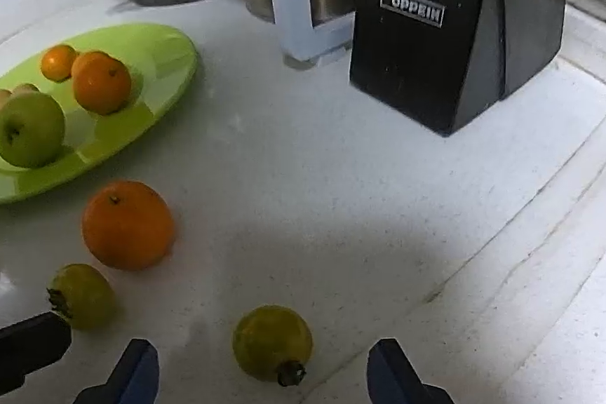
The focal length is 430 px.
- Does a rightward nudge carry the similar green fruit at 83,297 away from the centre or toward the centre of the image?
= toward the centre
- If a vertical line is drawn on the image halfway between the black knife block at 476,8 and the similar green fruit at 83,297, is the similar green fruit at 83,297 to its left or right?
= left
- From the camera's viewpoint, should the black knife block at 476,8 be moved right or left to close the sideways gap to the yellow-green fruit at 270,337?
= left
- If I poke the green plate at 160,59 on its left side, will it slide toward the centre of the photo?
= yes
